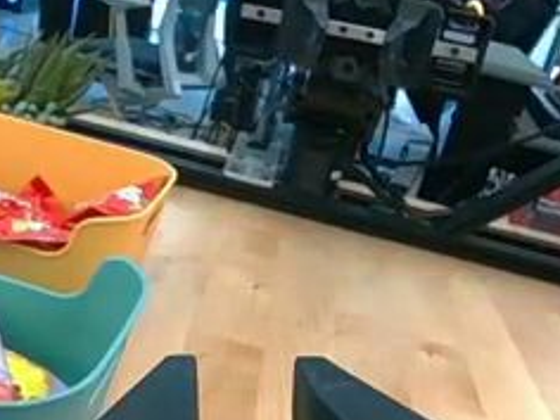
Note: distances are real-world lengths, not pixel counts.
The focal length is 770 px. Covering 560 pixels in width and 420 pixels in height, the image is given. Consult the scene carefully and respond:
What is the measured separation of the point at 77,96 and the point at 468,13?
318mm

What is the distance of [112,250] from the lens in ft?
1.374

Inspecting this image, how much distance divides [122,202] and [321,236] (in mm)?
278

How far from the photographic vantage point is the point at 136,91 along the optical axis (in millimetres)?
3471

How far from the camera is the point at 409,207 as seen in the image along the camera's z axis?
2.536ft

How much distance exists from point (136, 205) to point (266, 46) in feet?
0.603

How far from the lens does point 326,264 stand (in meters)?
0.653

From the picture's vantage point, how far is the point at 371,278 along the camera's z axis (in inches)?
25.59

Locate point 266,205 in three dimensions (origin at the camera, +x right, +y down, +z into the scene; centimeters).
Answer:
(-1.5, -0.4, 75.5)

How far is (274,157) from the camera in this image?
0.811 meters

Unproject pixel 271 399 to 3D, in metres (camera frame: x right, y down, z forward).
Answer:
(-0.006, 0.107, 0.431)

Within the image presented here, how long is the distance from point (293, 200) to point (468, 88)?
221 mm

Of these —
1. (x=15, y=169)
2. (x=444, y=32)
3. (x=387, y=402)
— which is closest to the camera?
(x=387, y=402)

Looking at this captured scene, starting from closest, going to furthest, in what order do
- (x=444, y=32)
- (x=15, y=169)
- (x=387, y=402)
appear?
(x=387, y=402)
(x=15, y=169)
(x=444, y=32)

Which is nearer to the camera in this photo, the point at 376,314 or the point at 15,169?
the point at 15,169

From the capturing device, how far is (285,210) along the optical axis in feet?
2.475

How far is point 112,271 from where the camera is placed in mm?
357

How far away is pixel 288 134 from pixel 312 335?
0.345 metres

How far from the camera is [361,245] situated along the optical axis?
0.724m

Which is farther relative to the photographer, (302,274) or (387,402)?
(302,274)

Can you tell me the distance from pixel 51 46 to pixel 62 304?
0.347 metres

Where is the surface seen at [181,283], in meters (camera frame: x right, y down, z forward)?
(-0.071, 0.052, 0.542)
